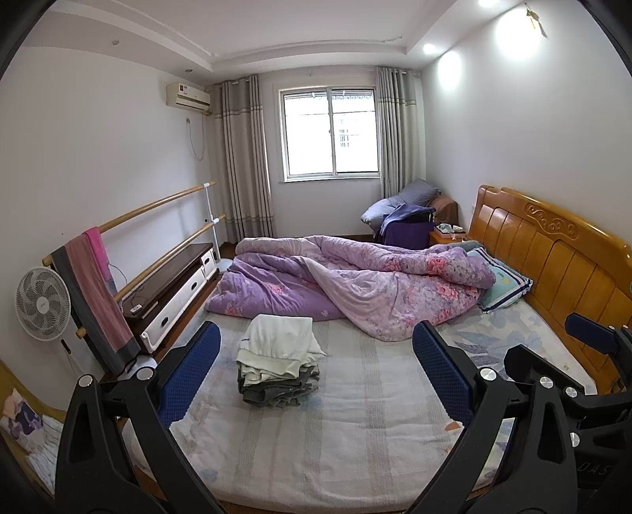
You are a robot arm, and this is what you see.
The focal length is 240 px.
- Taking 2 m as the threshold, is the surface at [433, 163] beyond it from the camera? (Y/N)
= Y.
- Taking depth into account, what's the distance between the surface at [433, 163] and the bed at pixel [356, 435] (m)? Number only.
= 3.30
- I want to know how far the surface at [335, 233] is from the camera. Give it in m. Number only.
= 3.64
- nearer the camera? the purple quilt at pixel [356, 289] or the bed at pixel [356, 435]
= bed
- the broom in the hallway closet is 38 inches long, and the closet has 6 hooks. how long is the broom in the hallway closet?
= the broom is 38 inches long.
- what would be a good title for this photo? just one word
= bedroom
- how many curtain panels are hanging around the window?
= there are two curtain panels.
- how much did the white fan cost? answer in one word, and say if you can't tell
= unknown
